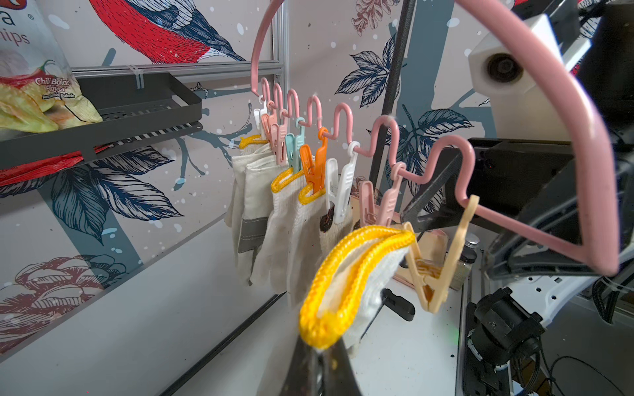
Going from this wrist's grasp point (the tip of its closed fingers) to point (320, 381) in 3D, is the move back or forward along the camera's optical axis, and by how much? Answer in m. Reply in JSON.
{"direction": "back", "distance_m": 0.032}

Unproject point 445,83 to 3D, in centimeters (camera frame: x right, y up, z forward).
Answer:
(33.4, 26.5, 57.2)

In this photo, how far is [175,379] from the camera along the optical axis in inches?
15.36

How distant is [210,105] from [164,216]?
0.330m

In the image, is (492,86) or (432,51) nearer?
(492,86)

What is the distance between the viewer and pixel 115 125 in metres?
0.341

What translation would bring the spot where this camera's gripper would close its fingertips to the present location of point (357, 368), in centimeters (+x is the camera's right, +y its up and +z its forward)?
(7.9, -25.9, 32.6)

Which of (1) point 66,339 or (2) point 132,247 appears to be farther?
(2) point 132,247

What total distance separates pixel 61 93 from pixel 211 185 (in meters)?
0.440

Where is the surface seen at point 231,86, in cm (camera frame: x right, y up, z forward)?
(-26.3, 31.6, 69.9)

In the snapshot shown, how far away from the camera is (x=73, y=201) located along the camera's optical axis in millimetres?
465

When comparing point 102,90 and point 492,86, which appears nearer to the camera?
point 492,86

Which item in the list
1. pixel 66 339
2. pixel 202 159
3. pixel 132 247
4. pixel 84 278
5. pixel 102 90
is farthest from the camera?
pixel 202 159

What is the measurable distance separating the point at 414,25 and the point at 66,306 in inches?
40.14

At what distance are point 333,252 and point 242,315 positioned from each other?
48.5cm

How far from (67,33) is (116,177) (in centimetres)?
26.3

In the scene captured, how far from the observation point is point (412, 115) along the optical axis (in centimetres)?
64.3

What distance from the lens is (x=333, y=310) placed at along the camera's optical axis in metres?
0.078

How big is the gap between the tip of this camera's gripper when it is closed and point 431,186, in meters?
0.129

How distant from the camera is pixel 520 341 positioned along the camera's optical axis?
36.3 centimetres

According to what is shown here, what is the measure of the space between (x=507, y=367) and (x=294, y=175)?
0.533 m

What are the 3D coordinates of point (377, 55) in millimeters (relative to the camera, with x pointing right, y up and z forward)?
(174, 363, 626)

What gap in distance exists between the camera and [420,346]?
0.459 m

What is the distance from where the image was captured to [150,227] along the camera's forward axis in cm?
60.8

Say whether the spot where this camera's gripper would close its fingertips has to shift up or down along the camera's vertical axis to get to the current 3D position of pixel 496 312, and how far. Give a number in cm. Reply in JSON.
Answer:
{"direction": "down", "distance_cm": 14.5}

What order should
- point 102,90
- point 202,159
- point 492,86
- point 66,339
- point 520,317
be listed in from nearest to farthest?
1. point 492,86
2. point 520,317
3. point 102,90
4. point 66,339
5. point 202,159

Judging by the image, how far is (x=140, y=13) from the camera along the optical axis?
1.512ft
